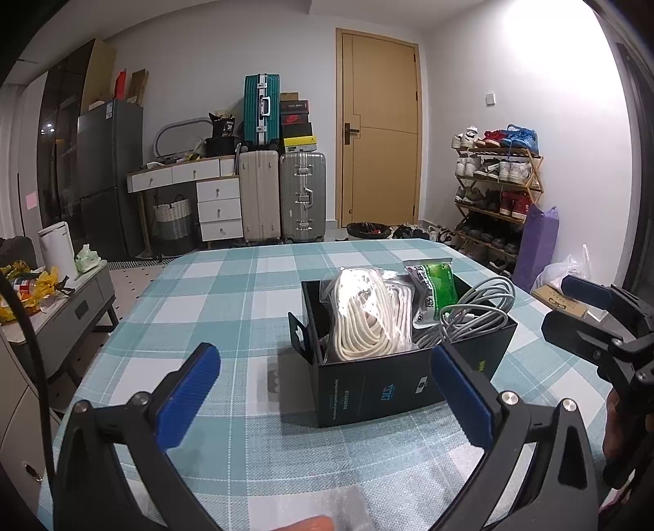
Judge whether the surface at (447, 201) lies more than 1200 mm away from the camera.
yep
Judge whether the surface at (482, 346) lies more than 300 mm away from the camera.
nope
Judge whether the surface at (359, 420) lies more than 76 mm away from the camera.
yep
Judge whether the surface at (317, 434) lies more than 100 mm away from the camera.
yep
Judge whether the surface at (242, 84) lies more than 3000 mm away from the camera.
nope
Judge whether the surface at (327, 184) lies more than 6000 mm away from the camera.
nope
